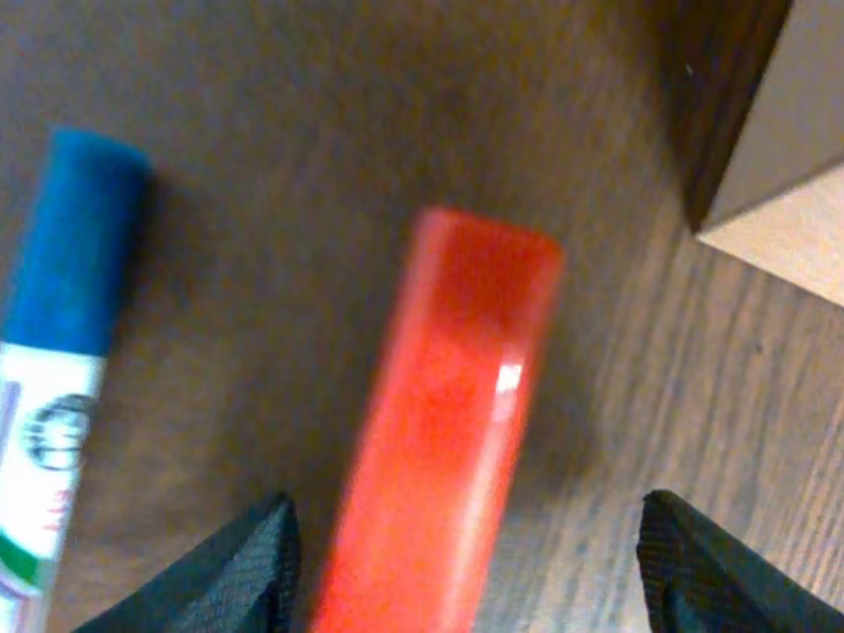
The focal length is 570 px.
Input: What two moves in the plane perpendicular to the gripper's axis would put the TCP in line with the blue-capped white marker, in centimetres? Round it. Use signs: + is right and down.
Output: (-7, -2)
Input: How far into the scene is the blue-capped white marker, counting from the camera, in centimetres? Round it.
Output: 10
